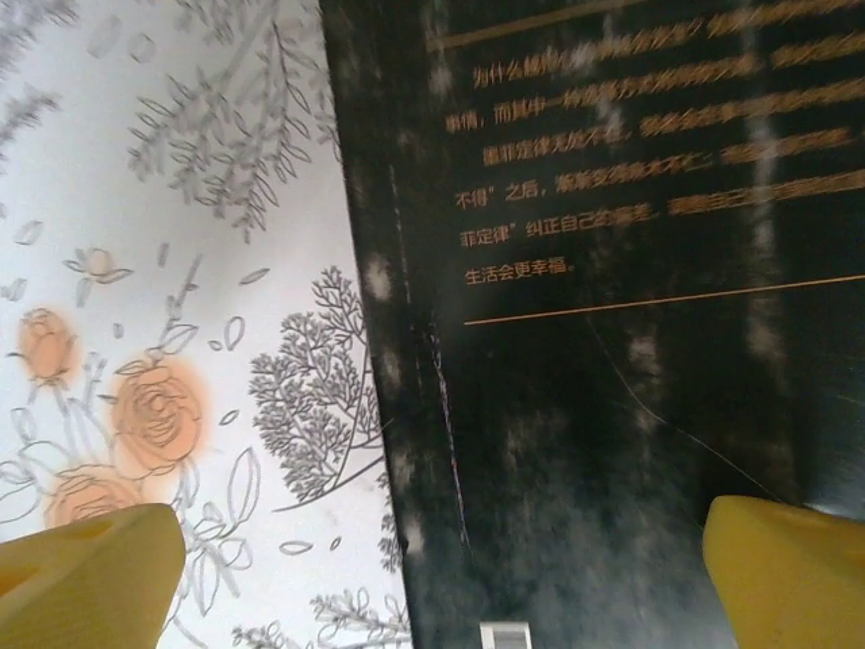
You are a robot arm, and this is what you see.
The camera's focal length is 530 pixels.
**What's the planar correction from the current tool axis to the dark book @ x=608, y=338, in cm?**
Right: 3.1 cm, up: 2.8 cm.

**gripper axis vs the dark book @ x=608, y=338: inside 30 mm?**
No.

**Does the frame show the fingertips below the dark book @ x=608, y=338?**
Yes.

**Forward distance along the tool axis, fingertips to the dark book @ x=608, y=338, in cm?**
1.8 cm.

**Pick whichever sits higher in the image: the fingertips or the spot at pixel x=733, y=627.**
The fingertips.

